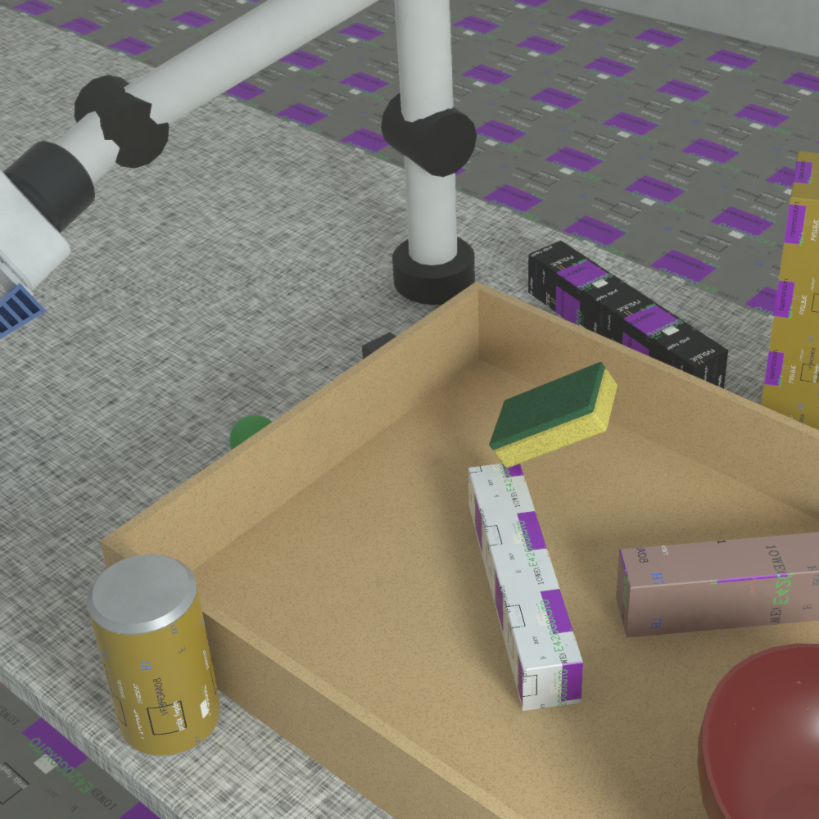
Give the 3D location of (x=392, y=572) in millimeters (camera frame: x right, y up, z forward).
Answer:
(-12, -117, 1020)

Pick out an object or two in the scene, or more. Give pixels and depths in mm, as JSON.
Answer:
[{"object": "sponge", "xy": [554, 415], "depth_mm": 1008}, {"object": "box", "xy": [621, 312], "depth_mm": 1192}]

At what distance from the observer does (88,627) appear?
0.994 meters

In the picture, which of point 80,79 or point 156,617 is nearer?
point 156,617

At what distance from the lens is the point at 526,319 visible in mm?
1151

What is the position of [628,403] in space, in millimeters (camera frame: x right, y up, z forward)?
(173, 5, 1118)

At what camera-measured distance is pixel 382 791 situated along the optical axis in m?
0.851

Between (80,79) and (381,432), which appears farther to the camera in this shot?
(80,79)

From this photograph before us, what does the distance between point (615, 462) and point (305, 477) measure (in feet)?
0.793

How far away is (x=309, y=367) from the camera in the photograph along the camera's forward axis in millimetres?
1223

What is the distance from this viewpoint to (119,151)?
115.2cm

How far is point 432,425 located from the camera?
1149mm

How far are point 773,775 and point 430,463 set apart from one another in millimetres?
384

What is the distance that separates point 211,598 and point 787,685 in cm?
40.2

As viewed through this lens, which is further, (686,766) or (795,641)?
(795,641)

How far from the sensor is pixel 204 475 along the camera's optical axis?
1.002 metres

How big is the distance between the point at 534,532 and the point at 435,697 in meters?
0.138

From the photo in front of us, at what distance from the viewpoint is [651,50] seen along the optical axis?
3.415 m
